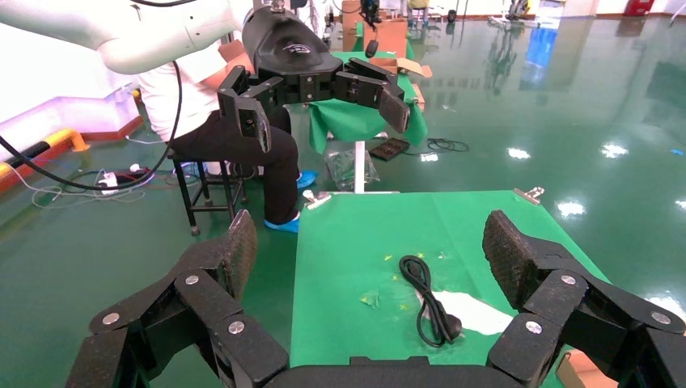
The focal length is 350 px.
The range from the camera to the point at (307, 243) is 0.78 metres.
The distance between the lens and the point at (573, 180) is 2.16 metres.
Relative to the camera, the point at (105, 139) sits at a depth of 2.81 metres.
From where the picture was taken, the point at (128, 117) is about 2.85 metres away.
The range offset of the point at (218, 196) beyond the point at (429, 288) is 1.47 metres.
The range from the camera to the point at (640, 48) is 4.55 metres.
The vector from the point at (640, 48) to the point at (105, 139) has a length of 6.20 metres.
